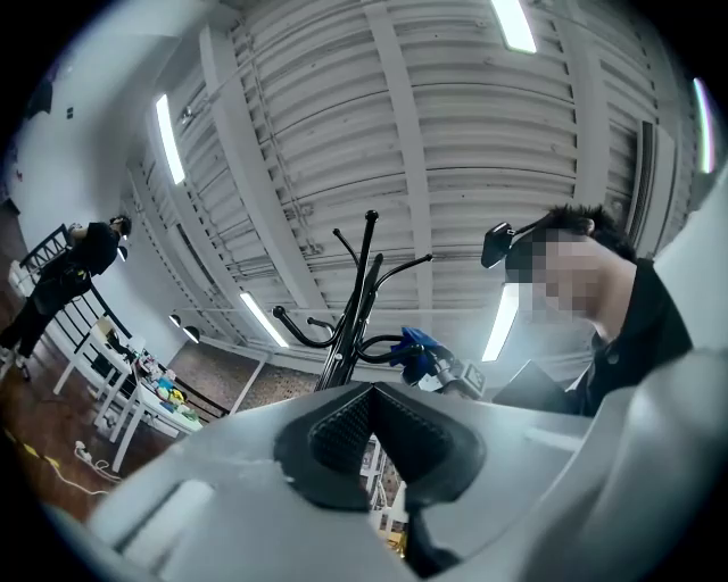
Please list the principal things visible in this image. Gripper, black coat stand, two people, white tables, ceiling lights, white cable
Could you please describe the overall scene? The fisheye image shows a room with a pale ribbed ceiling and long bright lights, seen from just behind a pale gripper with dark jaws. A black stand with curved arms rises near the centre, and a person in dark clothing with a blurred face is on the right. On the left, another person in dark clothing stands near white tables, one of which holds assorted colourful items.
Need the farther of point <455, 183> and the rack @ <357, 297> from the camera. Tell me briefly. Point <455, 183>, I'd say.
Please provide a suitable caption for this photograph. A wide-angle gripper view shows a black coat stand and two people in an industrial-style room.
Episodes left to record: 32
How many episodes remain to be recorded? 32 episodes
